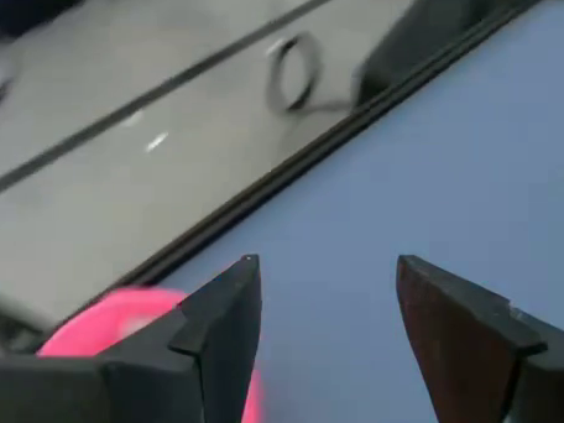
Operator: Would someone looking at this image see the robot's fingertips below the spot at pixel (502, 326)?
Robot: no
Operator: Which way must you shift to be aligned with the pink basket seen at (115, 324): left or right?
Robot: left
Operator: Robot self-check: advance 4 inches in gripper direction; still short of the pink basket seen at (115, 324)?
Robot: yes
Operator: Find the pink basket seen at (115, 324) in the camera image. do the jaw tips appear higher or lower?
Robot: higher
